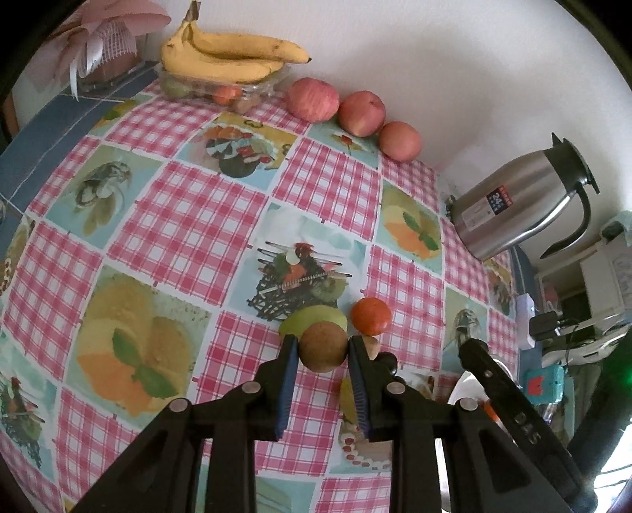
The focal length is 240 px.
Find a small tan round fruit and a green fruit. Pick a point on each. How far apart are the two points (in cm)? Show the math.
Small tan round fruit: pixel (323, 341), depth ≈ 10.9 cm
Green fruit: pixel (303, 317), depth ≈ 17.8 cm
Offset across the image ≈ 1.4 cm
Depth offset = 17.8 - 10.9 = 6.9 cm
Distance = sqrt(offset across the image^2 + depth offset^2) = sqrt(1.4^2 + 6.9^2) = 7.0 cm
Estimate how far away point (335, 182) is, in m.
0.28
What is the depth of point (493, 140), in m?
0.31
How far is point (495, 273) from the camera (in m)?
0.38
